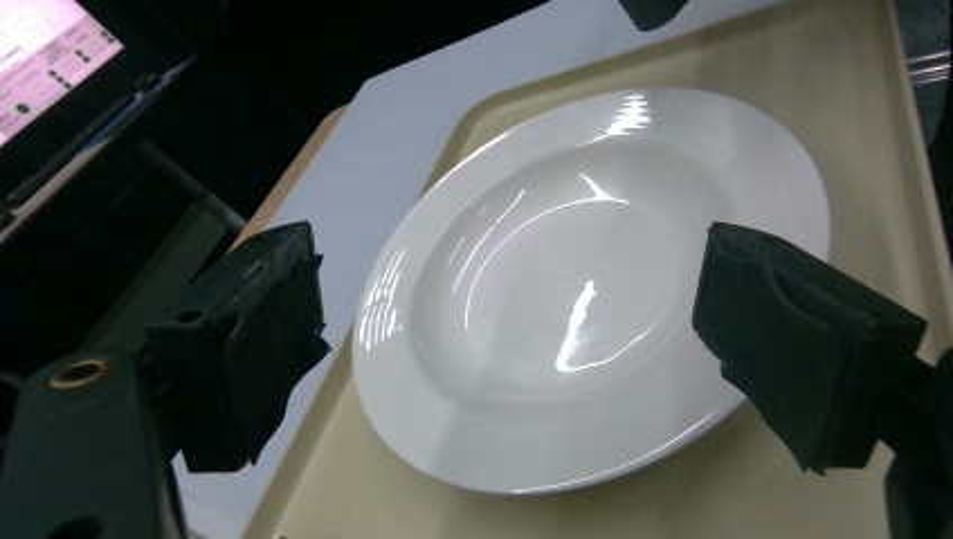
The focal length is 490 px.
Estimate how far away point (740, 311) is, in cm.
8.6
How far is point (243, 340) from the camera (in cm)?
7.4
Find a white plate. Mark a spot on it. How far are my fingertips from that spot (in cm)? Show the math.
Where the fingertips would meet: pixel (498, 248), depth ≈ 10.8 cm
White plate: pixel (538, 378), depth ≈ 21.5 cm
Forward = object depth - fingertip depth = 21.5 - 10.8 = 10.7 cm
Right of the fingertips ≈ 2.2 cm
Down from the fingertips ≈ 5.2 cm
Total distance = √(forward² + right² + down²) = √(10.7² + 2.2² + 5.2²) = 12.1 cm
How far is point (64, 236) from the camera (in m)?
1.44
